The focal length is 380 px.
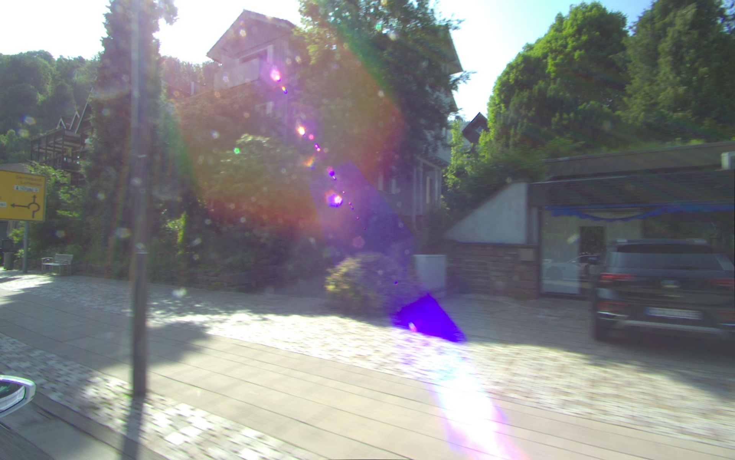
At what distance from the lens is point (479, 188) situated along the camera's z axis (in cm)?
1145

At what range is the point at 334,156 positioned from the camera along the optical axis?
603 inches

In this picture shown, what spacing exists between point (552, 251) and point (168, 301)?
10.8m

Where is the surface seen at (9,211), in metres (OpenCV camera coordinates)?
(-15.06, -1.06, 15.78)

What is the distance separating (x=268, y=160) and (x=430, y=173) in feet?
50.7

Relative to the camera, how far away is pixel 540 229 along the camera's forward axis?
1048 centimetres

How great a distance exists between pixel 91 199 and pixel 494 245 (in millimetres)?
19155

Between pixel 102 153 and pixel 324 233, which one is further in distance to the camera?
pixel 102 153

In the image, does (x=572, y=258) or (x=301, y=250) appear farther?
(x=301, y=250)

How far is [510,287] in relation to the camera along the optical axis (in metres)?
10.4

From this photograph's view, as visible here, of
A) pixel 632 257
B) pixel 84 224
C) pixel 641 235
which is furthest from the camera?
pixel 84 224

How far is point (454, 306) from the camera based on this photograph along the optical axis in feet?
28.6

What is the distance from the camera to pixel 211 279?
436 inches

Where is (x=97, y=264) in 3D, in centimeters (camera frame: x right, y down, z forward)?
(-1061, 104, 1475)

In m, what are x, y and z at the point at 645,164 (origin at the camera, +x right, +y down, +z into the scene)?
(8.66, -2.17, 11.73)

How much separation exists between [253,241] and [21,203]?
1210cm

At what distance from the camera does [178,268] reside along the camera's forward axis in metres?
12.1

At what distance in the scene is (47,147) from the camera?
42.3 metres

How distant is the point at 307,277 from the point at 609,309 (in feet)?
27.0

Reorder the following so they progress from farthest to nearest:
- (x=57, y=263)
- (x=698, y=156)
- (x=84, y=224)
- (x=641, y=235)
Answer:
(x=84, y=224) → (x=57, y=263) → (x=698, y=156) → (x=641, y=235)

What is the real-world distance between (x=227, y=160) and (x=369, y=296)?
7271 millimetres

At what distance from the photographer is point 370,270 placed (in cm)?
768

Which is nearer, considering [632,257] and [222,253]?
[632,257]
